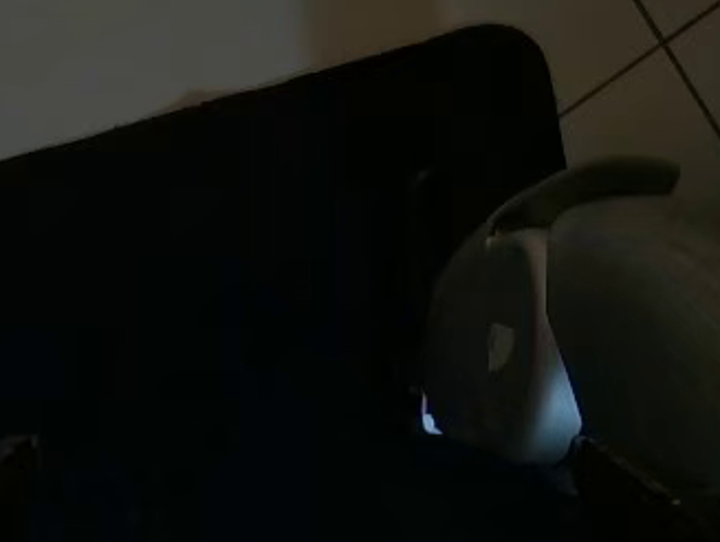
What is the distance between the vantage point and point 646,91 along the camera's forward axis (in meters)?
0.623

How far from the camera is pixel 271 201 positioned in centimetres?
57.0

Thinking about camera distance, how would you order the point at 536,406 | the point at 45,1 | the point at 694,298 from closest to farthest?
the point at 694,298
the point at 536,406
the point at 45,1

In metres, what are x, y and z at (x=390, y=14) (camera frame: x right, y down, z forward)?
(0.018, -0.159, 0.572)

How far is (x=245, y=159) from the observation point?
1.865 ft

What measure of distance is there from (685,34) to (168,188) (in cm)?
35.4

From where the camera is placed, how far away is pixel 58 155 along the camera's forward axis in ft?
1.841

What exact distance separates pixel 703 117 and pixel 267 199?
29.7 cm

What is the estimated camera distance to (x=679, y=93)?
2.048 ft

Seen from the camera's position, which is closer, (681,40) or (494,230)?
(494,230)

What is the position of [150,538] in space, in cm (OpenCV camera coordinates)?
(-14.2, 18.3, 57.0)

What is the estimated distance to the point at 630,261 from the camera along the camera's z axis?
215 millimetres

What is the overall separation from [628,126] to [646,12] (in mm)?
73

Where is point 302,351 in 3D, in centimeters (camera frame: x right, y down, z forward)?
(-3.8, 5.3, 57.3)

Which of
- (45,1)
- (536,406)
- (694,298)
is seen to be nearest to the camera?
(694,298)

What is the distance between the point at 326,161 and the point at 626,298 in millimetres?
378

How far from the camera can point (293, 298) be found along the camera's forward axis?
1.878ft

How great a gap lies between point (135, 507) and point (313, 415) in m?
0.138

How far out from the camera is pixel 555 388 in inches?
10.27

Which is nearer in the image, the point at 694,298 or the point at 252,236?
the point at 694,298

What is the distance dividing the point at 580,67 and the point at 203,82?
9.61 inches

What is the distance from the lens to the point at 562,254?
25.0 cm

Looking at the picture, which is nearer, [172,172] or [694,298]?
[694,298]
